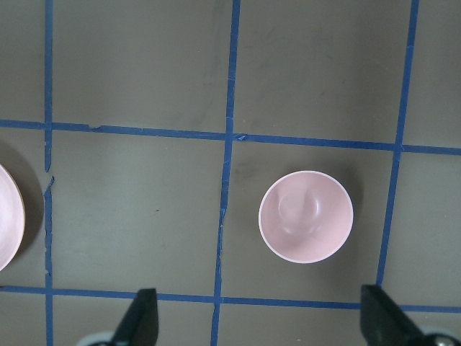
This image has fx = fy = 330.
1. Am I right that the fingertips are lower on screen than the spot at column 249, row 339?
No.
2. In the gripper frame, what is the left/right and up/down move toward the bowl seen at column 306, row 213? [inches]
3.6in right, then 1.2in down.
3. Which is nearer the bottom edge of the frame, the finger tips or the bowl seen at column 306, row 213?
The finger tips.
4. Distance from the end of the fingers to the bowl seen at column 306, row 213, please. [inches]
12.8in.
